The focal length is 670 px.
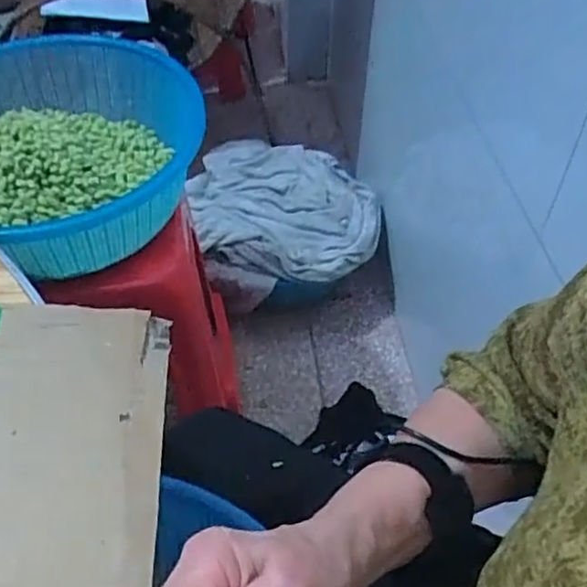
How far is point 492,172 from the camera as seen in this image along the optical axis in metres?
1.413

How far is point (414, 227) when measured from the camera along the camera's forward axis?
142.5cm

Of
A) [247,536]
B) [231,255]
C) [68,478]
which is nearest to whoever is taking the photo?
[247,536]

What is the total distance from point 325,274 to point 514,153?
0.493 m

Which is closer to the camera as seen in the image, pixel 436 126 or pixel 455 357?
pixel 455 357

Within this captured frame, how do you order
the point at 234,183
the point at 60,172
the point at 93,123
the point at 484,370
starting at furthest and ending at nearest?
1. the point at 234,183
2. the point at 93,123
3. the point at 60,172
4. the point at 484,370

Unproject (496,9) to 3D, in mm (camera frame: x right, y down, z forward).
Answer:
(378, -530, 1269)

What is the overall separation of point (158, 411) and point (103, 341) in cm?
6.8

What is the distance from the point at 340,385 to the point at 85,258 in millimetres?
669

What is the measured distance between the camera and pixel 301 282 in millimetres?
1294

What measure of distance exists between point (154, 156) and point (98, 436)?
62.4 cm

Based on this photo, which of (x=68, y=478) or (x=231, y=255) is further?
(x=231, y=255)

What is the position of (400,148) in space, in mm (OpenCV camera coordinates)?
(232, -314, 1461)

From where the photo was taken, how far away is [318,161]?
4.783 ft

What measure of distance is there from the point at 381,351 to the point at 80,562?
105.2cm

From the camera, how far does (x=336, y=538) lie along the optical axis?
0.322 meters

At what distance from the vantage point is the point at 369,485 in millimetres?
362

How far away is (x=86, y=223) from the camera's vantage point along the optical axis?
2.385 ft

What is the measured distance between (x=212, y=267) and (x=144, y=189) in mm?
555

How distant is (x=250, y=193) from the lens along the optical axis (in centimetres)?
138.3

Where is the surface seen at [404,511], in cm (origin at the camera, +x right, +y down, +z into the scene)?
(5.8, 11.4, 35.4)

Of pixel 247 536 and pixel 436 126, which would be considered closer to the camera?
pixel 247 536

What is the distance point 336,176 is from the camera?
4.706 ft
